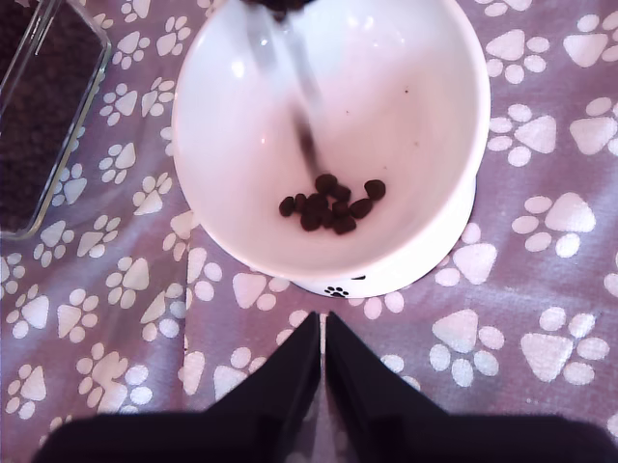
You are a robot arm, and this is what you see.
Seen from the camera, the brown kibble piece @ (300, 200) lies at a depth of 200 millimetres.
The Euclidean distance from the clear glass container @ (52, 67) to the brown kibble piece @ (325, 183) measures 219 millimetres.
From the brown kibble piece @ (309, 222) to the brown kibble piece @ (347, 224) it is 17 millimetres.
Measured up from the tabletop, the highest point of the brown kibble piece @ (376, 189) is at 39 millimetres.
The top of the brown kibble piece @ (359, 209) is 38 millimetres above the tabletop.
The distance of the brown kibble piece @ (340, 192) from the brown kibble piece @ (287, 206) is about 26 millimetres.
